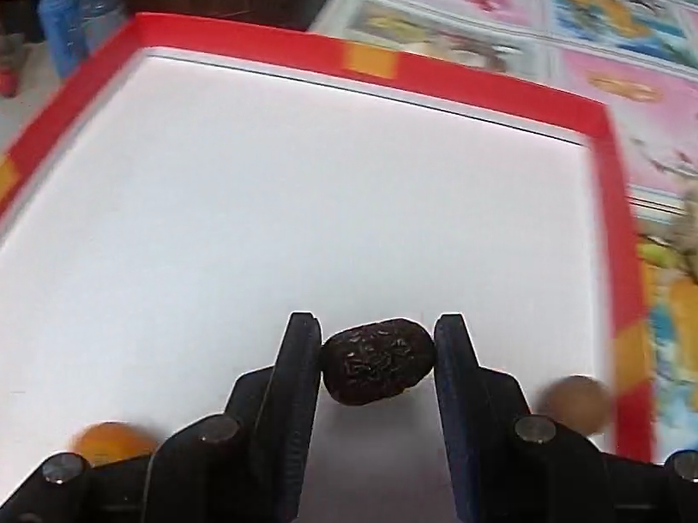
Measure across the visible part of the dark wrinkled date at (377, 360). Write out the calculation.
Actual span ≈ 1.8 cm
Endpoints: (367, 324), (389, 398)
Apparent span = sqrt((389 - 367)^2 + (398 - 324)^2) = 77 px
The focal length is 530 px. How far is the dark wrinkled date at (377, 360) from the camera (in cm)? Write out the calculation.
Distance = focal length * actual span / apparent span = 530 * 1.8 / 77 = 12.4 cm
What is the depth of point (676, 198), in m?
0.26
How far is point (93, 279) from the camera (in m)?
0.18
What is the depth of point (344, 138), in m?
0.25
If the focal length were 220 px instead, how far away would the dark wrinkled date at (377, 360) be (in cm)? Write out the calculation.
Distance = focal length * actual span / apparent span = 220 * 1.8 / 77 = 5.1 cm
